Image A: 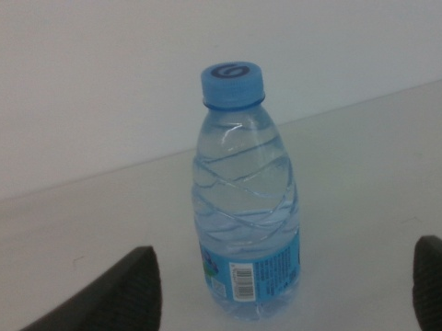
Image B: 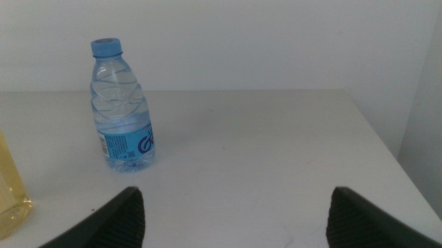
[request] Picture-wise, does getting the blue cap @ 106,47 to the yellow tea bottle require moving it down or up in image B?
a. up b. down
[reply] b
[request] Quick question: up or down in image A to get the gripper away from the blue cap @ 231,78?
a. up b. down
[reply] b
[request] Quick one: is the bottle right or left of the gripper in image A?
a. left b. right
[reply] a
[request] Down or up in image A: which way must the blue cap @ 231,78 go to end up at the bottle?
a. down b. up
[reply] a
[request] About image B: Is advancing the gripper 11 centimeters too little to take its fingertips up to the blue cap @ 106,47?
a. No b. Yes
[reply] b
